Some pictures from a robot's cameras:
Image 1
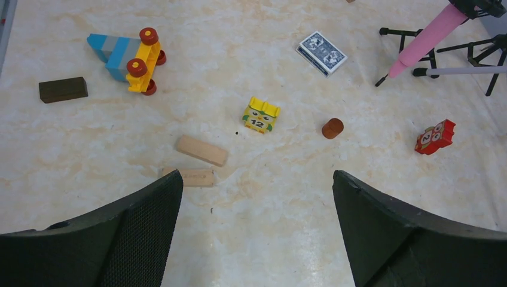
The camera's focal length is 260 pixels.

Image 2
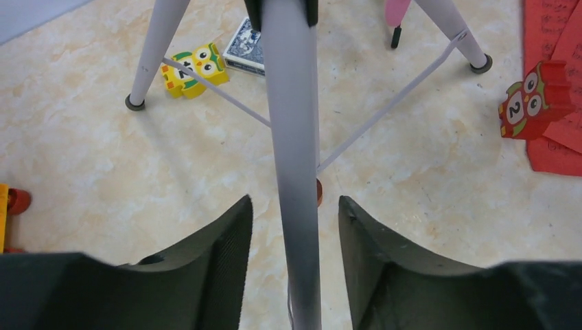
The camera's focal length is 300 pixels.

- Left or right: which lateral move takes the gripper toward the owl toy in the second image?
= right
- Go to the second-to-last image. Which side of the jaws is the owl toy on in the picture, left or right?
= right
